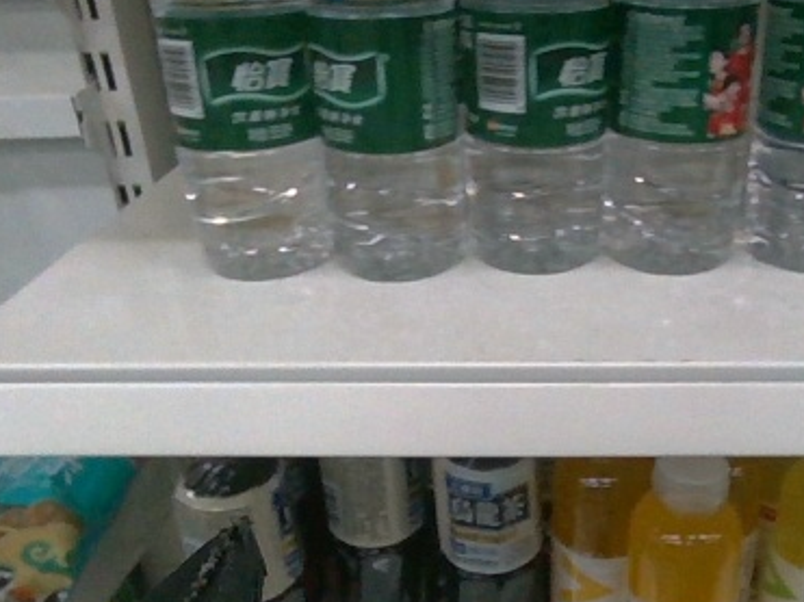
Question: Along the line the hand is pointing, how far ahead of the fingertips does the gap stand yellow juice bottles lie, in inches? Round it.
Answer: Counting only the direction the gripper points, the gap stand yellow juice bottles is ahead of the jaw tips by 11 inches.

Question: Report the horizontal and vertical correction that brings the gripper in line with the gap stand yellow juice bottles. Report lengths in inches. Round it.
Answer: In the plane normal to the approach direction, the tool must move to align with the gap stand yellow juice bottles by 3 inches right and 11 inches down.

